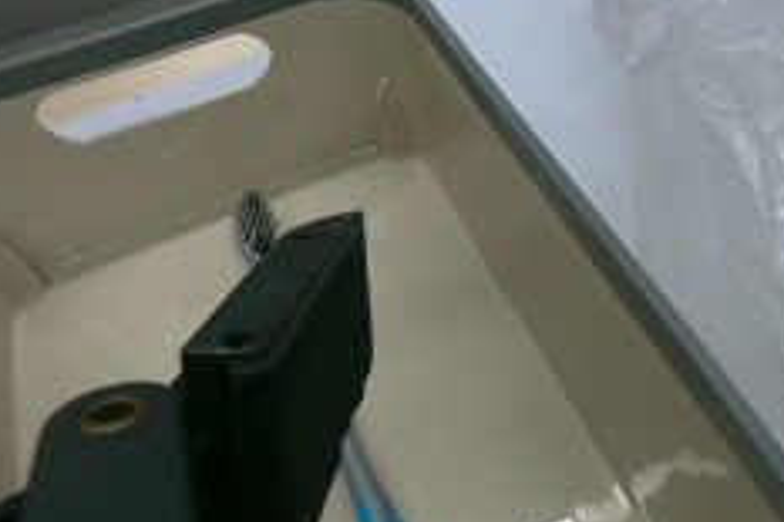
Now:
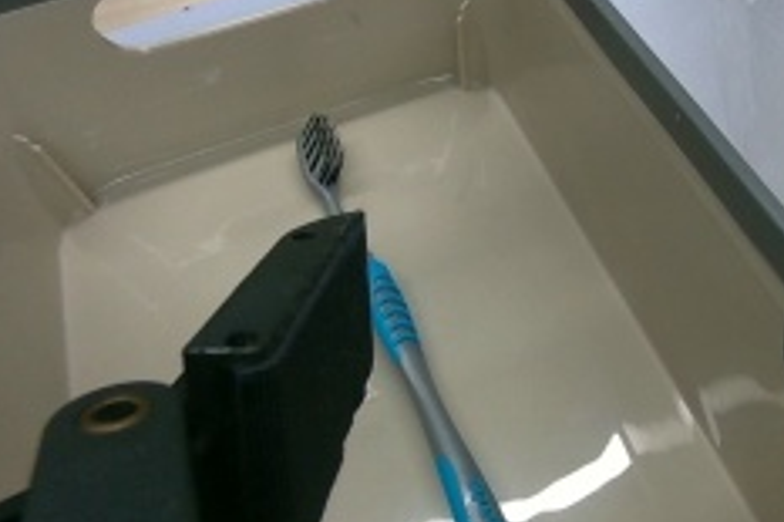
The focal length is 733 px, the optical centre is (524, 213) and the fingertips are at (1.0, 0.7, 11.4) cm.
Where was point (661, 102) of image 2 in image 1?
[531, 164]
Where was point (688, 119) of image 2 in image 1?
[551, 178]
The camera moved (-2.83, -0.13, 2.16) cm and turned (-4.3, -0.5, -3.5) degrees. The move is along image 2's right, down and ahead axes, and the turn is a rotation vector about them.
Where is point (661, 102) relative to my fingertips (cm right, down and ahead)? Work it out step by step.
Match in image 1: (531, 164)
Lens distortion: small
Without the rotation = (531, 164) rotated by (4.3, 0.5, 3.5) degrees = (542, 109)
Parallax in x = 542 - 661 = -119 px
Pixels from centre = 542 - 524 = 18 px
Depth = (focal length * move right - pixels from centre * move ahead) / parallax = (733 * (-2.83) - 18 * 2.16) / (-119) = (-2074.39 - 38.88) / (-119) = -2113.27 / (-119) = 17.8 cm
Right of the camera = (x - centre x) * depth / focal length = (661 - 524) * 17.8 / 733 = 3.3 cm
Down from the camera = (y - centre y) * depth / focal length = (102 - 213) * 17.8 / 733 = -2.7 cm
Offset = (right, down, depth) - fingertips = (3.3, -2.7, 17.8) - (1.0, 0.7, 11.4) = (2.3, -3.4, 6.4) cm
Is that point where the fingertips would close? no
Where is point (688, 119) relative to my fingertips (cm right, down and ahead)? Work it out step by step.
Match in image 1: (551, 178)
Lens distortion: small
Without the rotation = (551, 178) rotated by (4.3, 0.5, 3.5) degrees = (561, 124)
Parallax in x = 561 - 688 = -127 px
Pixels from centre = 561 - 524 = 37 px
Depth = (focal length * move right - pixels from centre * move ahead) / parallax = (733 * (-2.83) - 37 * 2.16) / (-127) = (-2074.39 - 79.92) / (-127) = -2154.31 / (-127) = 17.0 cm
Right of the camera = (x - centre x) * depth / focal length = (688 - 524) * 17.0 / 733 = 3.8 cm
Down from the camera = (y - centre y) * depth / focal length = (119 - 213) * 17.0 / 733 = -2.2 cm
Offset = (right, down, depth) - fingertips = (3.8, -2.2, 17.0) - (1.0, 0.7, 11.4) = (2.8, -2.9, 5.6) cm
Is that point where the fingertips would close? no
